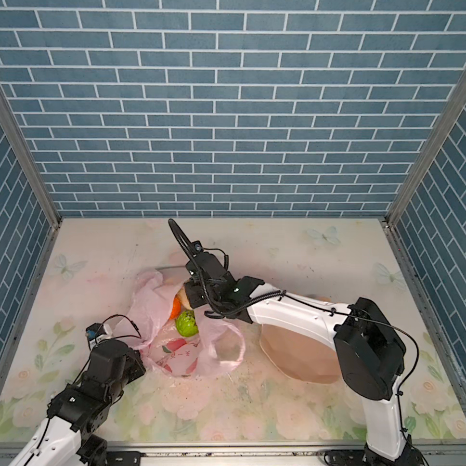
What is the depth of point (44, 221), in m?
1.226
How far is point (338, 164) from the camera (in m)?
1.110
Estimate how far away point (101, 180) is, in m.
1.143
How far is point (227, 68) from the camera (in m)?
0.879
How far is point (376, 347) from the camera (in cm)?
54.3
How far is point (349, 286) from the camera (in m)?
1.070
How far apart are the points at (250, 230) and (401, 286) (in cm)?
49.8
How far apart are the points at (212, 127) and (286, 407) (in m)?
0.762
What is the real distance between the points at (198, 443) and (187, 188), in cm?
74.7
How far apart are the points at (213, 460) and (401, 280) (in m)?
0.749
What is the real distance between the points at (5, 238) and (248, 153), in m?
0.732
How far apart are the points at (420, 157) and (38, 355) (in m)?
1.228
